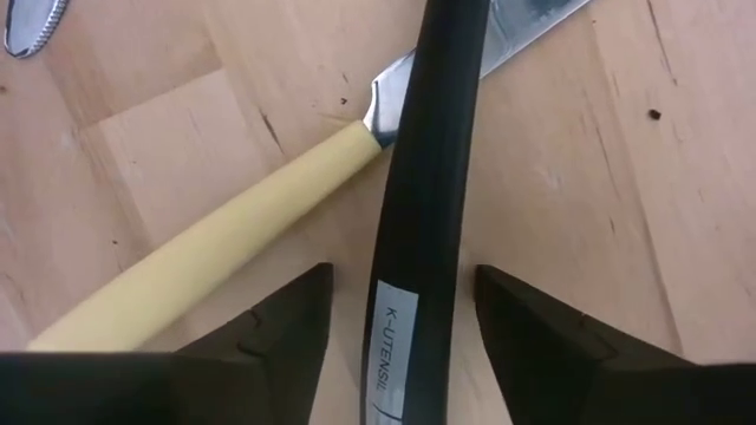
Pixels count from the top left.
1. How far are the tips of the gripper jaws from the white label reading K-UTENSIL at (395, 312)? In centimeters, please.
About 3.1 centimeters
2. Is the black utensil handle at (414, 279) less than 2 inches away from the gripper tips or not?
Yes
